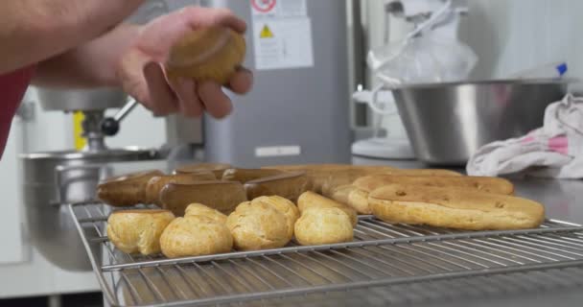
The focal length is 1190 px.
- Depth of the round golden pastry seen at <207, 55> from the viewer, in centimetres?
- Roughly 101.6 centimetres.
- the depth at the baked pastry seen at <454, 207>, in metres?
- Its depth is about 0.874 metres.
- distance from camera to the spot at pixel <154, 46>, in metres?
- About 1.116 metres.
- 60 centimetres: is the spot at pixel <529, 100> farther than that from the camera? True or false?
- true
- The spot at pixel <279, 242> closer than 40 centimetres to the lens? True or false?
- false
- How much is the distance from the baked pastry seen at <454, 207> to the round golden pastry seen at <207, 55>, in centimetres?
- Close to 26.8 centimetres.
